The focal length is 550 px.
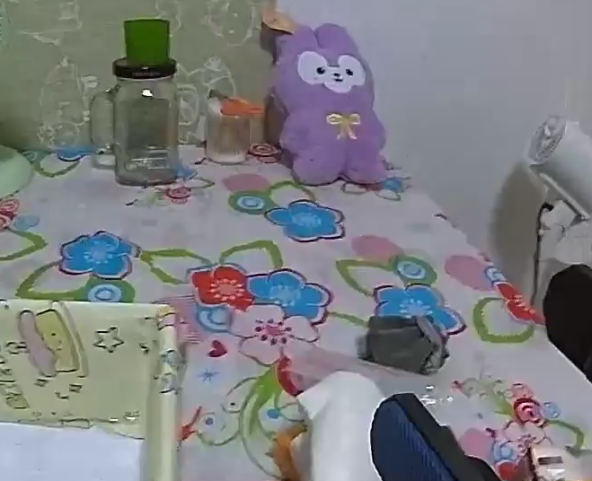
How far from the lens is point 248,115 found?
660mm

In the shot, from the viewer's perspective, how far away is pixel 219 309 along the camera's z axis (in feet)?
1.430

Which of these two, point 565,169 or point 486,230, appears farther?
point 486,230

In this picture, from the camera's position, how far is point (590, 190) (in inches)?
30.57

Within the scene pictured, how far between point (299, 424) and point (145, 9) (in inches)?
21.95

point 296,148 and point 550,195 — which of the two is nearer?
point 296,148

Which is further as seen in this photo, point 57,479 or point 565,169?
point 565,169

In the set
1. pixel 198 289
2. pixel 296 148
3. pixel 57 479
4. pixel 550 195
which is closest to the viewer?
pixel 57 479

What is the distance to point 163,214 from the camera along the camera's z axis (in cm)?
56.6

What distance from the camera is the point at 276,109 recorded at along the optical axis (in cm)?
74.8

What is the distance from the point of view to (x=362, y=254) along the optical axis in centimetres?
53.9

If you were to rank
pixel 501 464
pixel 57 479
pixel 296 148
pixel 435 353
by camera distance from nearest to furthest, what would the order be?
pixel 57 479 < pixel 501 464 < pixel 435 353 < pixel 296 148

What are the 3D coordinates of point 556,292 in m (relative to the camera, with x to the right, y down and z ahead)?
(0.062, 0.012, 0.119)

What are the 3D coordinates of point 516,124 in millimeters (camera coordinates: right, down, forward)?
(399, -196, 912)

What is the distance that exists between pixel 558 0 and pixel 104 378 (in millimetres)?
927

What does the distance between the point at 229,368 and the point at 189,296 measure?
0.090 metres

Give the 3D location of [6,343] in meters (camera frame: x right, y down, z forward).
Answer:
(-0.151, 0.057, 0.261)

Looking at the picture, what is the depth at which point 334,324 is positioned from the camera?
0.438 m

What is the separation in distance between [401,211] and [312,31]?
0.894 ft

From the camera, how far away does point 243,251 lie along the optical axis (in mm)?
519

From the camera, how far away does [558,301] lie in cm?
11.8

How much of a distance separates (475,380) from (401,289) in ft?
0.404

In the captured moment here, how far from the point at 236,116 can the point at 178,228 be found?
0.616 feet
